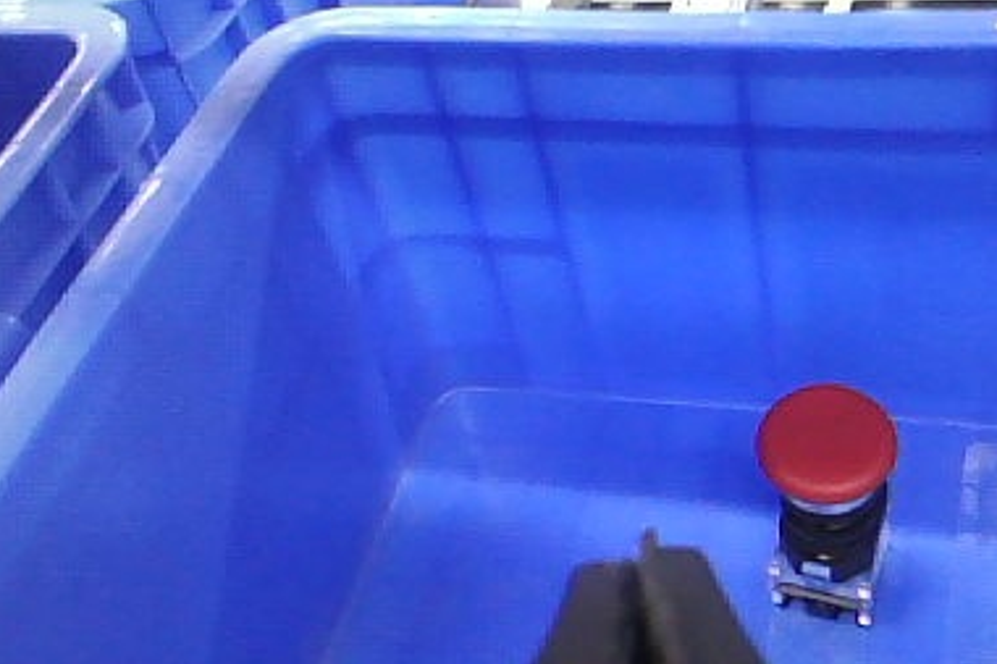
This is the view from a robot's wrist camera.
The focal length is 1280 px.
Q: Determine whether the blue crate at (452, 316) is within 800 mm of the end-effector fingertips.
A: yes
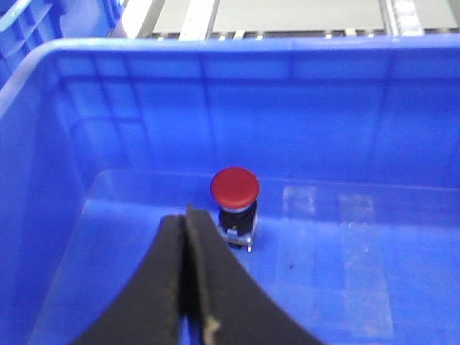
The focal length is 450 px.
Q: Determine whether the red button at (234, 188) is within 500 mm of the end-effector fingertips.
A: yes
